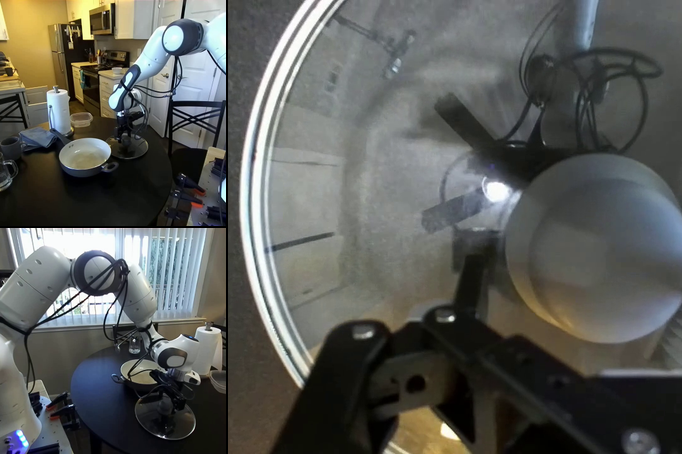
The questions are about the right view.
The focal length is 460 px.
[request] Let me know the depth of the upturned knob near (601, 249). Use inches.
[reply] 5.5
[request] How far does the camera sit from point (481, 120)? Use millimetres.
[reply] 192
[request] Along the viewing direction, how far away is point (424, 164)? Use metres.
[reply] 0.197
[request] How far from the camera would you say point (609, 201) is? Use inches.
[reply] 5.5
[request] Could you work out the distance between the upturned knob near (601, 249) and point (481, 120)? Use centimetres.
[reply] 8.1
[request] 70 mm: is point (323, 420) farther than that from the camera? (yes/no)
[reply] yes
